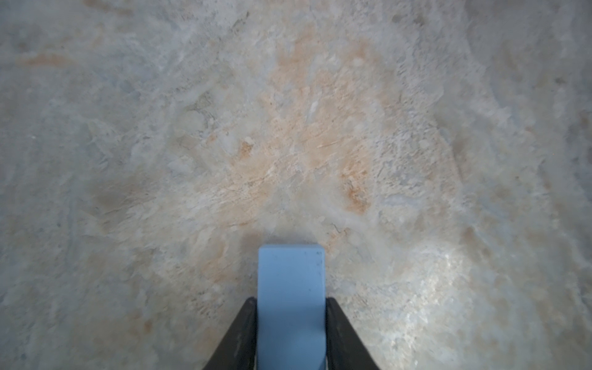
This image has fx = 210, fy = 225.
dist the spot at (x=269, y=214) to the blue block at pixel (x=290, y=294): 3.7 cm
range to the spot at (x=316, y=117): 11.2 cm
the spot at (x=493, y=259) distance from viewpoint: 10.4 cm
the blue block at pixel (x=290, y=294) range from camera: 8.6 cm
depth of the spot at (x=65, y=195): 10.6 cm
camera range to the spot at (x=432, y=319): 10.0 cm
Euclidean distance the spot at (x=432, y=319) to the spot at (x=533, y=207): 7.6 cm
